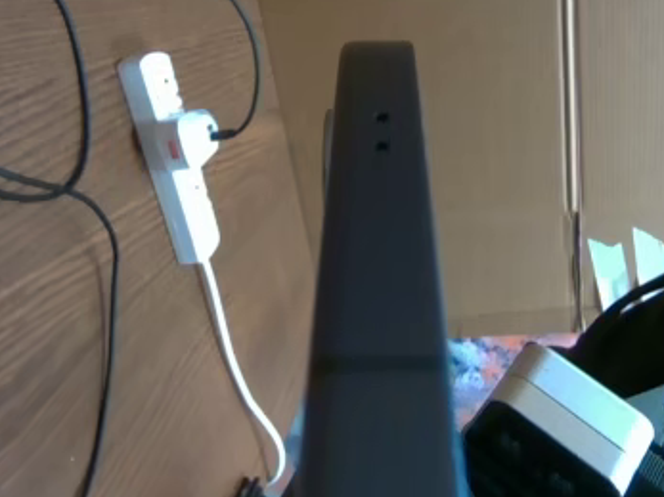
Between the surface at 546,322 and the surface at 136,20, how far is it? 30.4in
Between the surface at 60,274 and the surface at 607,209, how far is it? 30.4in
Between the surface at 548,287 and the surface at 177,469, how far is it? 25.7in
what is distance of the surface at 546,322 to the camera 40.6in
